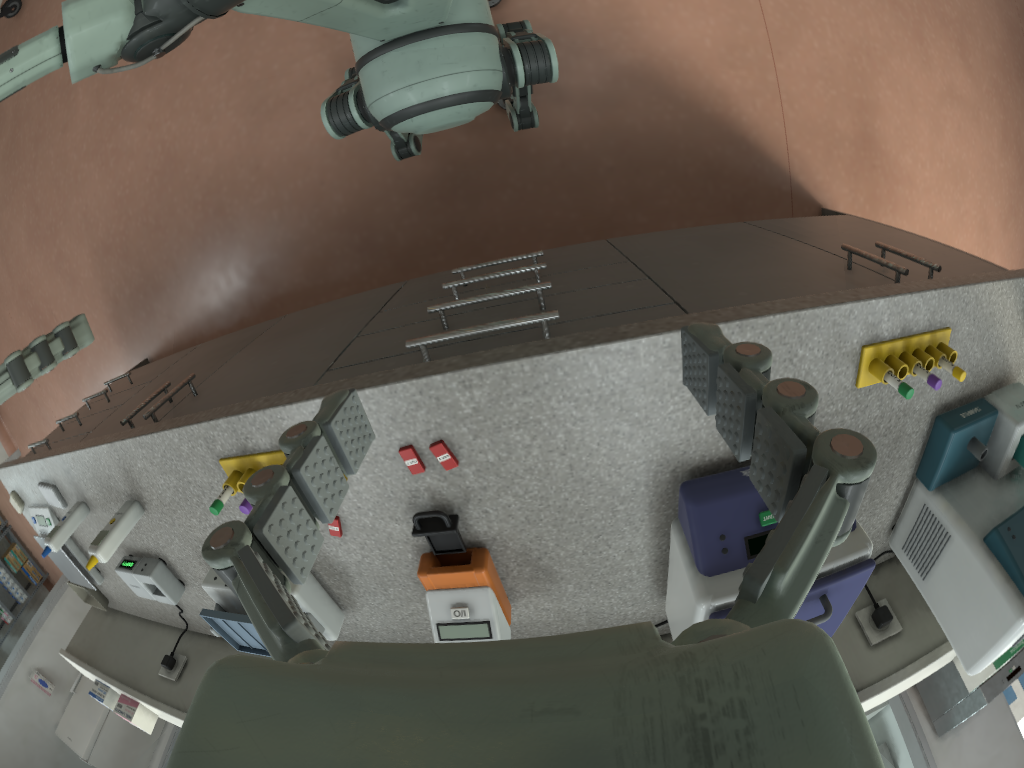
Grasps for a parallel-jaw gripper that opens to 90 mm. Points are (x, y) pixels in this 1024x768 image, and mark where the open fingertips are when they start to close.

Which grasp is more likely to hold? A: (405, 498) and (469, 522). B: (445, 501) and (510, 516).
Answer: A

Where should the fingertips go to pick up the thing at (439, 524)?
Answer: [[405, 506], [469, 519]]

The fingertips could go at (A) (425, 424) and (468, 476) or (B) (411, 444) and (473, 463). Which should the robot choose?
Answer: A

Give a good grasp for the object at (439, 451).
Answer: [[429, 459], [459, 447]]

